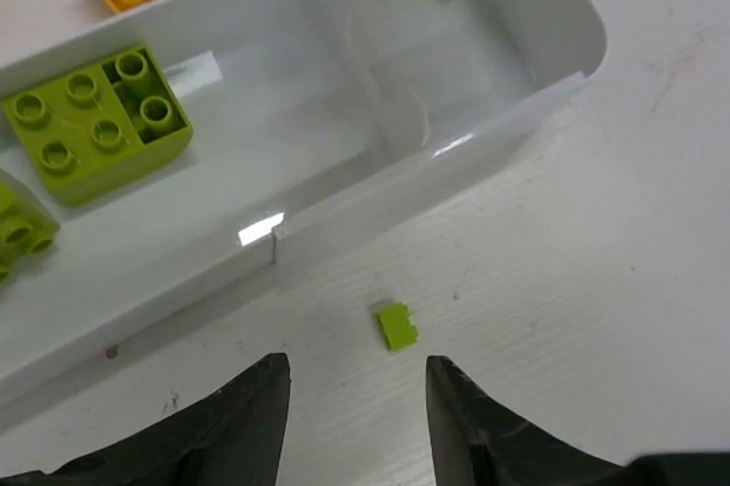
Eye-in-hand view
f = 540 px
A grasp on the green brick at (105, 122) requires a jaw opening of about 0.046 m.
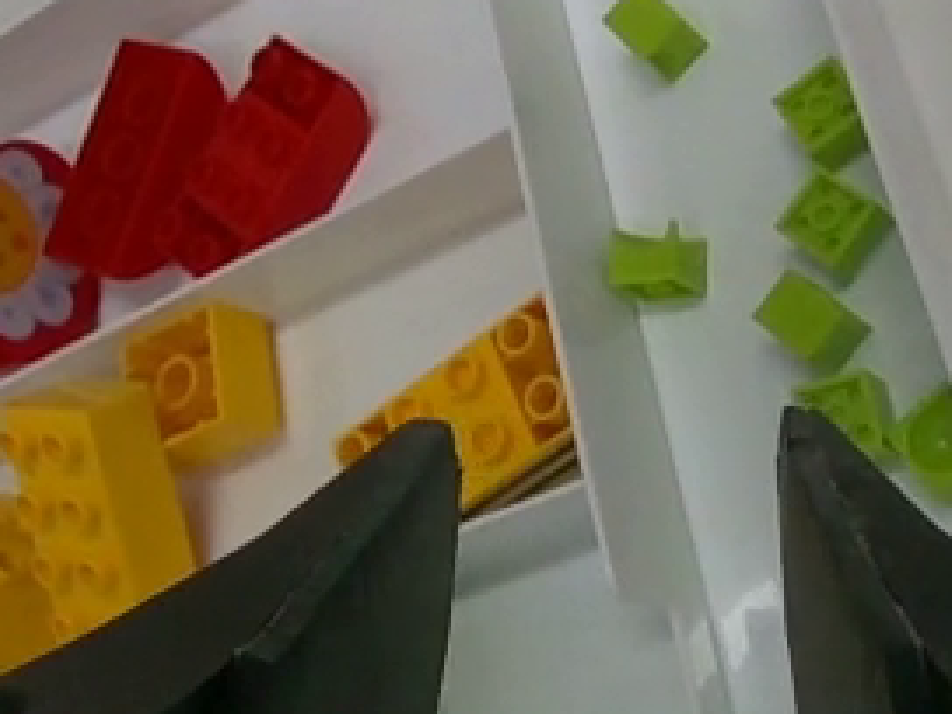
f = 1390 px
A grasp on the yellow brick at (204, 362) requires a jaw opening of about 0.031 m.
